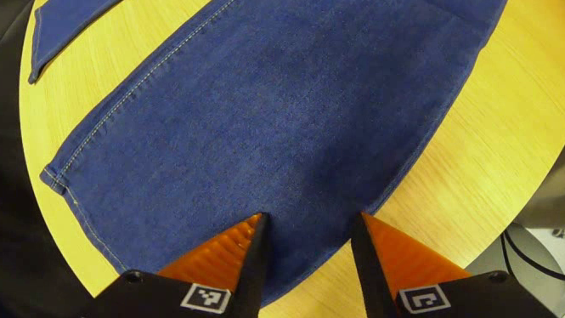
Can you tell how far the yellow wooden table at [518, 83] is from the camera? Reply in plain English.

Around 14 cm.

How much distance lies between the spot at [463, 150] and the spot at [83, 98], point to point? Reply in plain English.

Best guess: 30 cm.

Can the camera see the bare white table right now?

No

